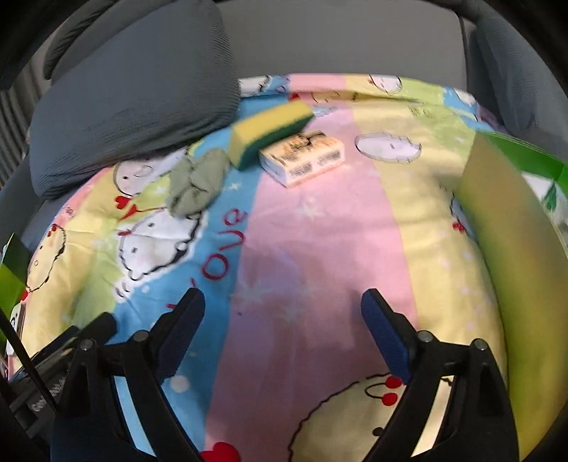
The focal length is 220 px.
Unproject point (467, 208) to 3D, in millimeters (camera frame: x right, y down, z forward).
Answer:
(157, -21, 140)

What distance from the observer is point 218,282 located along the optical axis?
149 millimetres

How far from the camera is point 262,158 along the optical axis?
21.7 centimetres

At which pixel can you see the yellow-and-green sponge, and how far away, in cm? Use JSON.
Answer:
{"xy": [270, 129], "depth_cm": 19.1}

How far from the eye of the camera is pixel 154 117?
0.266m

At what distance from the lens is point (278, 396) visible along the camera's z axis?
0.310 ft

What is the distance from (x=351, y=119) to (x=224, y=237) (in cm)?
26.4

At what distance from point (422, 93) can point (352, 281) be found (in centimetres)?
47.6

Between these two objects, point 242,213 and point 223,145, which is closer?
point 242,213

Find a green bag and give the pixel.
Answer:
[508,227]

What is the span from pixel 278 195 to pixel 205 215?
7.2cm

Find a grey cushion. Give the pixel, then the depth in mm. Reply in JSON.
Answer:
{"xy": [135, 103], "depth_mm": 246}

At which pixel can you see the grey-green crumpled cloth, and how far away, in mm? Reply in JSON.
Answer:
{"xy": [197, 184], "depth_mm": 194}

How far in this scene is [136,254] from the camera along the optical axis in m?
0.174

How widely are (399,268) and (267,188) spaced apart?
0.139 meters

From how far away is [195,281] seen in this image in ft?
0.499

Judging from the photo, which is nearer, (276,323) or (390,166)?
(276,323)

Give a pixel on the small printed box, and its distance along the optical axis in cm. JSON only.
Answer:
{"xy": [305, 161], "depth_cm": 19.0}

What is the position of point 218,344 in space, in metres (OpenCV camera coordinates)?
(-0.043, 0.070, 0.120)

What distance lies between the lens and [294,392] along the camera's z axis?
0.095m

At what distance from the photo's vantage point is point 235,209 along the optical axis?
197 millimetres

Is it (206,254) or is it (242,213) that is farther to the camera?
(242,213)
